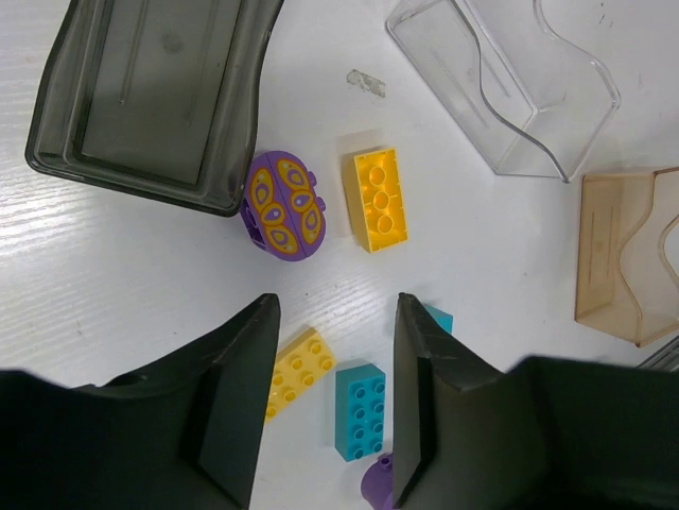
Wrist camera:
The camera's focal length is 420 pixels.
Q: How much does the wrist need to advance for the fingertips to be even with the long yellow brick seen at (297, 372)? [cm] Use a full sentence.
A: Along the tool axis, the long yellow brick seen at (297, 372) sits beyond the tool tip by 3.6 cm.
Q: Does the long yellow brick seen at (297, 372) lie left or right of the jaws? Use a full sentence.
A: The long yellow brick seen at (297, 372) lies to the gripper's left.
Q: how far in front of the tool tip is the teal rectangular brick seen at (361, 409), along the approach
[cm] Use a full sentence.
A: The teal rectangular brick seen at (361, 409) lies ahead of the gripper tips, along the gripper axis, by 2.3 cm.
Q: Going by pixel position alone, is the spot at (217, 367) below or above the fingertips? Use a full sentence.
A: In the picture, the spot at (217, 367) is below the fingertips.
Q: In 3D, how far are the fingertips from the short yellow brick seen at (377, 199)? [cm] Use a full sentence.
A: The short yellow brick seen at (377, 199) lies roughly 13.5 cm from the fingertips.
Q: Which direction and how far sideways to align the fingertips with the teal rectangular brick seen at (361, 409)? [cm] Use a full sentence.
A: Seen from the wrist camera, the teal rectangular brick seen at (361, 409) is offset from the fingertips by 2.1 cm to the right.
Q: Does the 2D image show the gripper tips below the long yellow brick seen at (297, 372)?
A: No.
